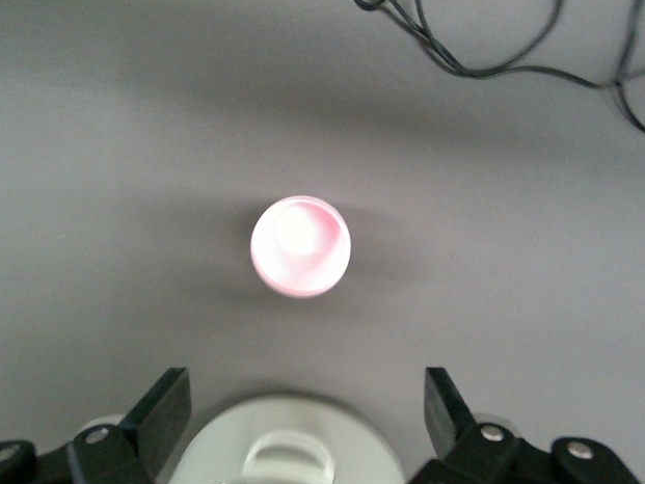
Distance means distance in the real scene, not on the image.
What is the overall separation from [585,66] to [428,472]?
39.4 centimetres

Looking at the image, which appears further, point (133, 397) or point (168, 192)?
point (133, 397)

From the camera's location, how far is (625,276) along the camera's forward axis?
38.4 cm

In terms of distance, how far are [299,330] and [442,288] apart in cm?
15.1

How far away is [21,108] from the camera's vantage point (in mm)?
385

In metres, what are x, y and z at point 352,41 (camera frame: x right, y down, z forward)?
(0.027, -0.179, 0.355)

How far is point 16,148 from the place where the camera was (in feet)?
1.289

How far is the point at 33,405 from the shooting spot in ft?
1.494

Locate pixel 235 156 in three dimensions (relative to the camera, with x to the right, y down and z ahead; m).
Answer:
(-0.083, -0.082, 0.383)

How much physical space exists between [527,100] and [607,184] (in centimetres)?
11.0

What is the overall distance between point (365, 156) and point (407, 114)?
0.175ft

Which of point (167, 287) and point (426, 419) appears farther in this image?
point (167, 287)

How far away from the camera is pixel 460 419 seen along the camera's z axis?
114 mm

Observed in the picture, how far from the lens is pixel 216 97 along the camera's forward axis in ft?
1.221

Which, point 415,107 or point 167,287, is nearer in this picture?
point 415,107

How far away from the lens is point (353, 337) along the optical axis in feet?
1.359

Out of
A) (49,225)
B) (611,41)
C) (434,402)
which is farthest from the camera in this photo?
(49,225)

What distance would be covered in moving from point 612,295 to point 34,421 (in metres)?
0.637

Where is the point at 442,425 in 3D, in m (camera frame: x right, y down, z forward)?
(0.037, 0.057, 0.123)

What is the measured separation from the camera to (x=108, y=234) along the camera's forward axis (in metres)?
0.406

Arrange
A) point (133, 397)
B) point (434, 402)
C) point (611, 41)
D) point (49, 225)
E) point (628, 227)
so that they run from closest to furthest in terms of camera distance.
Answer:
point (434, 402)
point (611, 41)
point (628, 227)
point (49, 225)
point (133, 397)

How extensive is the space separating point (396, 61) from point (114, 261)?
0.337 metres

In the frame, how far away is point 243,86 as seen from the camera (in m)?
0.369
